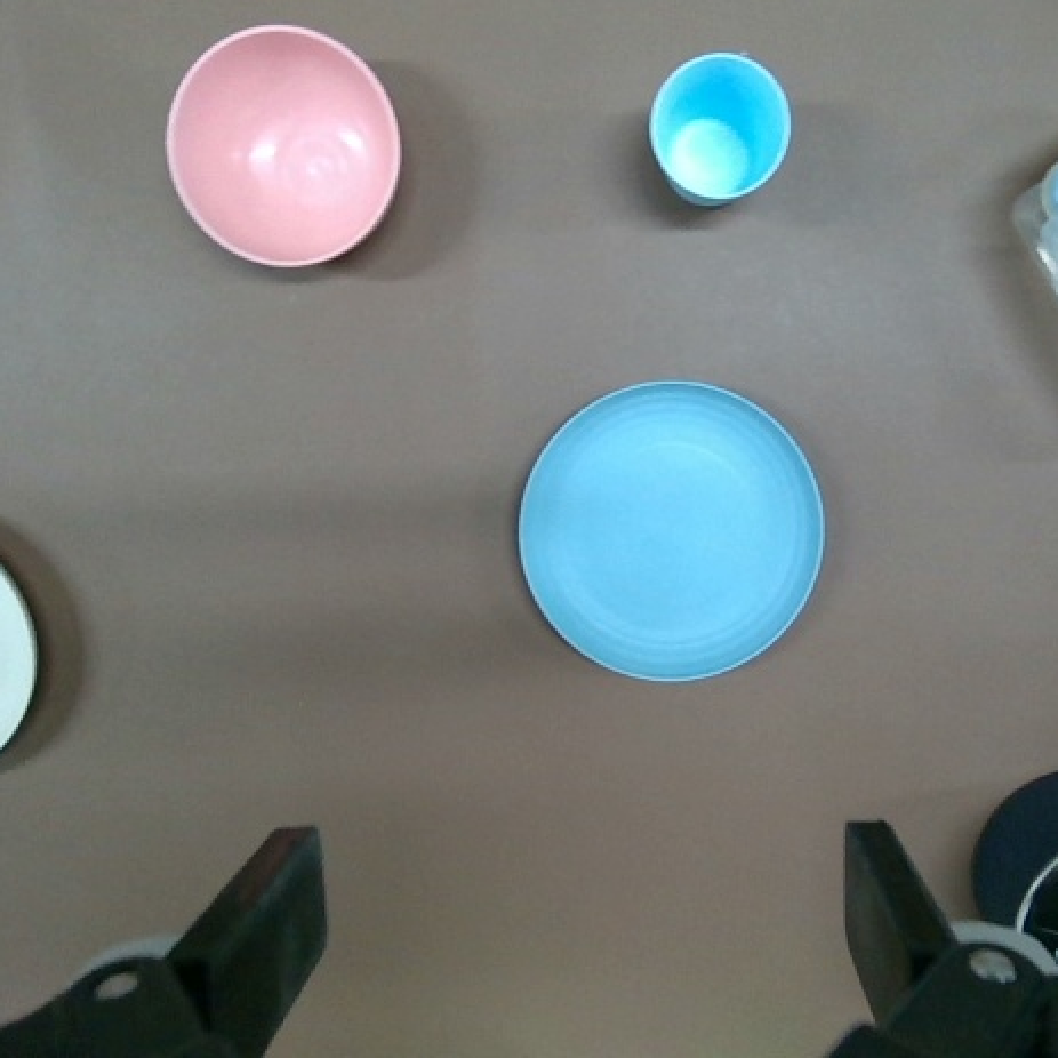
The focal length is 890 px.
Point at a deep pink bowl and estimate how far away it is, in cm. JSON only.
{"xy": [284, 140], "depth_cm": 54.7}
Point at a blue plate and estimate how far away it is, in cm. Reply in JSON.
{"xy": [672, 533], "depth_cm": 59.8}
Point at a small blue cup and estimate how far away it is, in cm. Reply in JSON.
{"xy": [720, 129], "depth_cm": 55.0}
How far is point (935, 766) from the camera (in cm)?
63.0
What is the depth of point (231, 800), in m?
0.630
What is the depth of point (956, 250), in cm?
57.5
